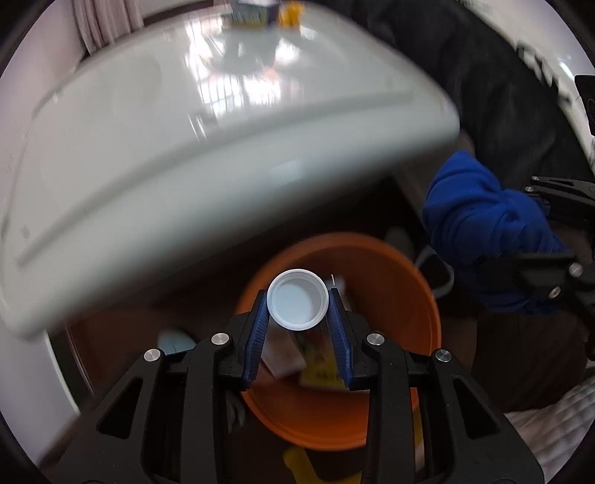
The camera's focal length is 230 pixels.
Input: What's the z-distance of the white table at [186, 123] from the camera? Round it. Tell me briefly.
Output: It's roughly 0.16 m from the lens.
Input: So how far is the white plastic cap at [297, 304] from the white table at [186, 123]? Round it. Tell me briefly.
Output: About 0.18 m, straight-line.
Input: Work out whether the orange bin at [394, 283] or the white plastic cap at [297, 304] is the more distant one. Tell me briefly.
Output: The farther one is the orange bin.
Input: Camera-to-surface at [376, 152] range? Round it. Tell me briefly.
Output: Maybe 0.18 m.
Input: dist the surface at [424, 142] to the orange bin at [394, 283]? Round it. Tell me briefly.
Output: Close to 0.18 m.
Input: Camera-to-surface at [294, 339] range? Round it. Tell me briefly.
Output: Somewhere near 0.34 m.
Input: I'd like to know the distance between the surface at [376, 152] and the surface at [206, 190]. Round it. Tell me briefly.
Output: That's roughly 0.14 m.
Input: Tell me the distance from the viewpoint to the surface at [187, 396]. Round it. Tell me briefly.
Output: Roughly 0.05 m from the viewpoint.
